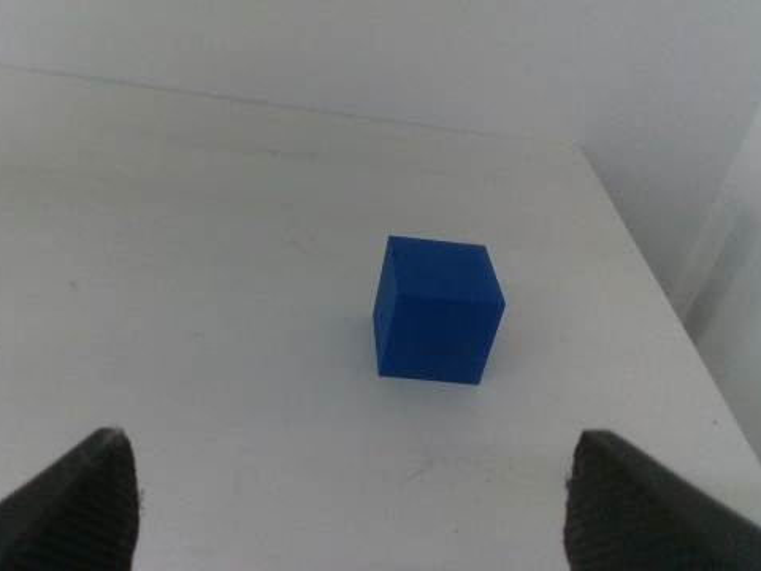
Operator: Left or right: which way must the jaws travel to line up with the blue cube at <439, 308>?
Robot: right
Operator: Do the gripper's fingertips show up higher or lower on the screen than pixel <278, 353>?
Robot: lower
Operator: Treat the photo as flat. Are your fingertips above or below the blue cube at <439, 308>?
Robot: below
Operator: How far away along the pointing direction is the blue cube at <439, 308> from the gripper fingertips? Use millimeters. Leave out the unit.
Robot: 207
